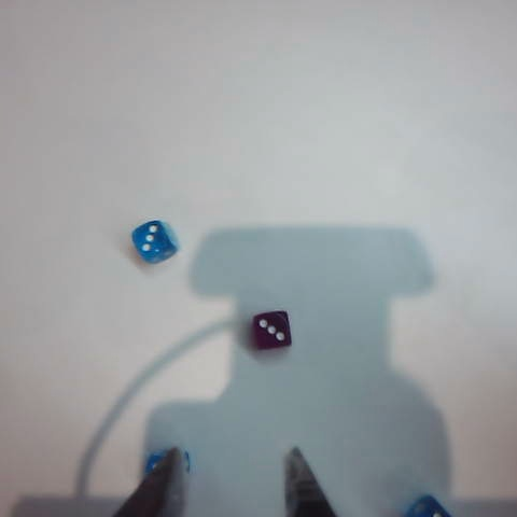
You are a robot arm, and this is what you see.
(1) How far should I advance the hand so its fingertips are level with the blue die at [156, 242]?
(a) 16 cm
(b) 5 cm
(c) 2 cm
(d) 8 cm
Solution: d
(2) What lateral offset separates the blue die at [156, 242] from the gripper's fingertips?
(a) 4 cm left
(b) 4 cm right
Solution: a
(3) How far does the TCP still need to travel forward to reach the level of the purple dice at [270, 325]?
(a) 6 cm
(b) 13 cm
Solution: a
(4) gripper axis vs the purple dice at [270, 325]: inside 0.9 cm?
(a) No
(b) Yes
Solution: a
